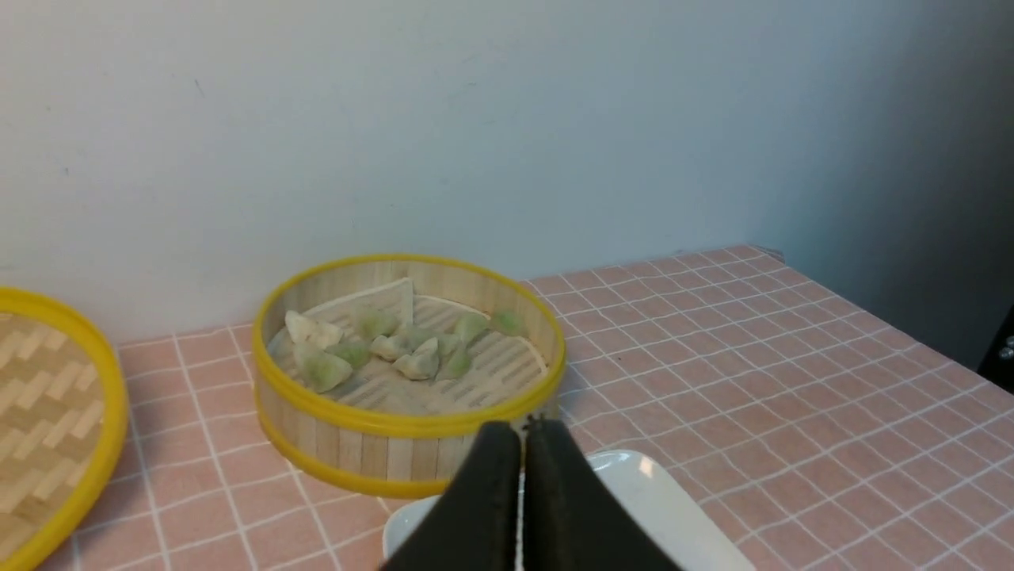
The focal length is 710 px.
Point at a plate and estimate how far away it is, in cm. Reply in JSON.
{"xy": [649, 494], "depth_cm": 54.6}
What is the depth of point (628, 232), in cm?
90.6
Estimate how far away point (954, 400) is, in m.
0.741
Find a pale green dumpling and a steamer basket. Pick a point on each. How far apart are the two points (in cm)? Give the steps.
Pale green dumpling: at (325, 371), depth ≈ 56.4 cm
Steamer basket: at (378, 437), depth ≈ 49.8 cm
Difference across the image ≈ 6.6 cm
Depth difference = 56.4 - 49.8 = 6.6 cm
Total distance = √(difference across the image² + depth difference²) = √(6.6² + 6.6²) = 9.3 cm
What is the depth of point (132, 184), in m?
0.575
